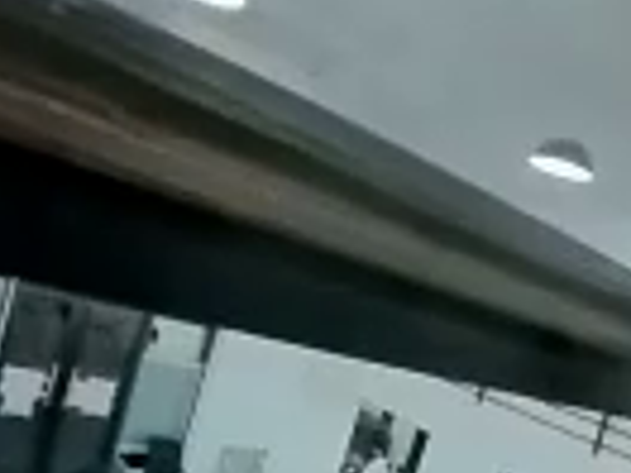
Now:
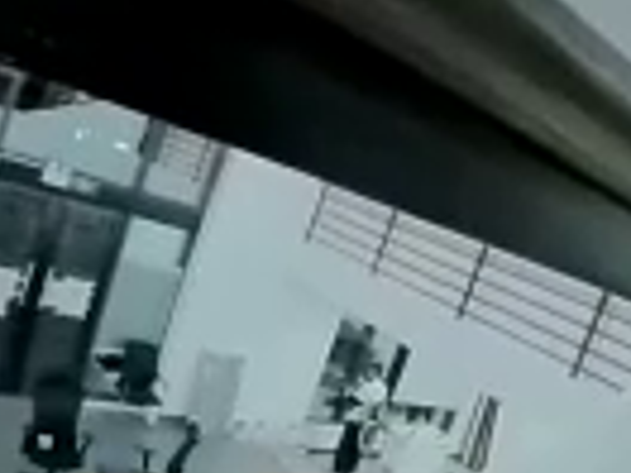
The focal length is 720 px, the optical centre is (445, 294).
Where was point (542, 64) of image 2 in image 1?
out of view
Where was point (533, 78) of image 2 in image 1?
out of view
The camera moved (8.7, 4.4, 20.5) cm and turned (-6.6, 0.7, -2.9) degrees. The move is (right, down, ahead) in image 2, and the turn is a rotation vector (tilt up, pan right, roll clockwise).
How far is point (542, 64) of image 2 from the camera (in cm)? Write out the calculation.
Same point in image 1: out of view, so can't triangulate
Estimated depth ~ 23.0 cm
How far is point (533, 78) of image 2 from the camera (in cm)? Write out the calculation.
Same point in image 1: out of view, so can't triangulate
Estimated depth ~ 23.0 cm
